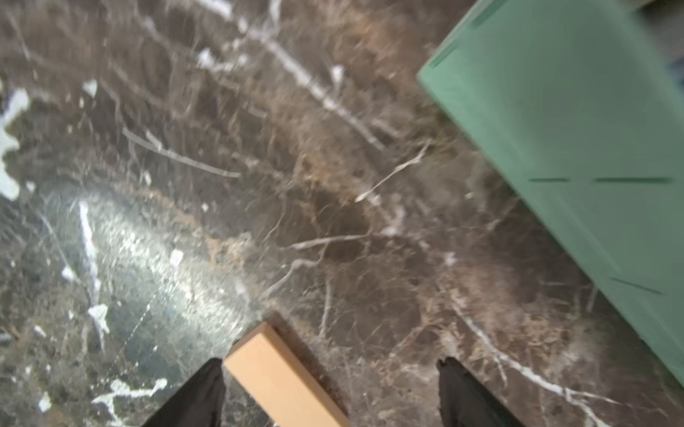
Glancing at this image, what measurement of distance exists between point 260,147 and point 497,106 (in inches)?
4.79

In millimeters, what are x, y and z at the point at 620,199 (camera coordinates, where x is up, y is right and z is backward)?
(5, 116, -116)

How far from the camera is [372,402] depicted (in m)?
0.179

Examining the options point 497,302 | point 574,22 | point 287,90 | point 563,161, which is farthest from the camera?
point 497,302

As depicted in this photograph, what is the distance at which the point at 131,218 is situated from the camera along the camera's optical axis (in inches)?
5.78

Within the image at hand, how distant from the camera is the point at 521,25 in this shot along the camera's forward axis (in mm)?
92

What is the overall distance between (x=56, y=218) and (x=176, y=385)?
117 mm

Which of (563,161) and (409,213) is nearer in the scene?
(563,161)

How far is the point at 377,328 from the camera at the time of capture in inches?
6.82

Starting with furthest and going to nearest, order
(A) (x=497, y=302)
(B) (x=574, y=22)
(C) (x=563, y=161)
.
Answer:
(A) (x=497, y=302)
(C) (x=563, y=161)
(B) (x=574, y=22)

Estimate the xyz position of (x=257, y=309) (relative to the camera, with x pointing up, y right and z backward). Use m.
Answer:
(-0.057, -0.054, -0.163)

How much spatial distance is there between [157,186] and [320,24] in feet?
0.409

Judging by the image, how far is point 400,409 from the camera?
18.2cm

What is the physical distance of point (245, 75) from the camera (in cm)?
14.6

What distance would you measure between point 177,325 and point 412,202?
0.534 feet

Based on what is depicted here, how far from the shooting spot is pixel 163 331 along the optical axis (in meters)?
0.157

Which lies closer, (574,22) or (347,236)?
(574,22)

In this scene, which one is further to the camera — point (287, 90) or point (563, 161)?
point (287, 90)

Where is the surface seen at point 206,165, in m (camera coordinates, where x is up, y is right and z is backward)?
(0.026, -0.078, -0.149)

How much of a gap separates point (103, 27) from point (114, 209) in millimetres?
90

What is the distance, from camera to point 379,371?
17.7cm

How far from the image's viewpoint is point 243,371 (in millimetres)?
152

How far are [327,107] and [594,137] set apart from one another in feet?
0.386
